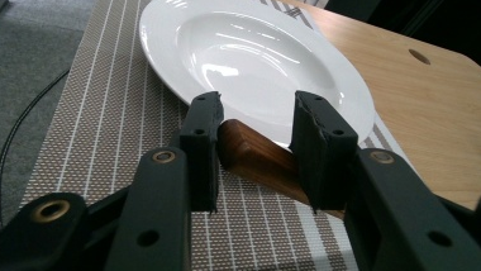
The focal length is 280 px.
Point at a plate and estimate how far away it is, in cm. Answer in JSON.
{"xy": [224, 46], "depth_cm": 27.6}
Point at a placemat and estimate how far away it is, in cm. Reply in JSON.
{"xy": [120, 113], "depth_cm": 18.4}
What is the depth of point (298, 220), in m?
0.18
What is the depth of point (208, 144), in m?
0.08
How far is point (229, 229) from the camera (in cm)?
15.6
